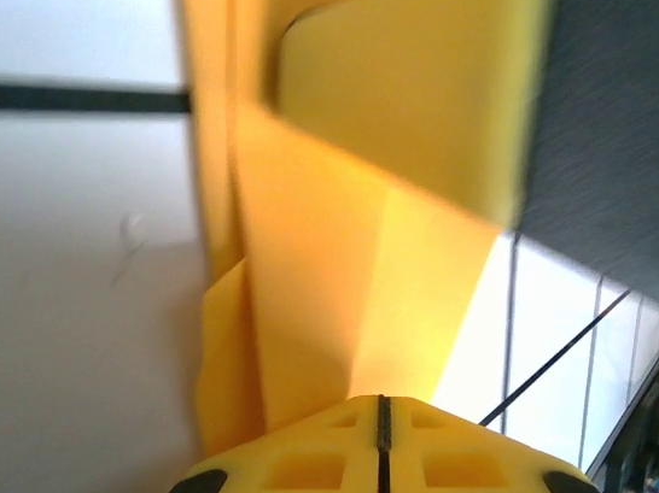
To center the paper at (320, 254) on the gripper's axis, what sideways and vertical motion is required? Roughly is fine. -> 0.01 metres to the left / 0.03 metres up.
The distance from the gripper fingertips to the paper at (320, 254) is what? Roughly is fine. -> 0.03 metres.
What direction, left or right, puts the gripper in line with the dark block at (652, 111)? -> Right.
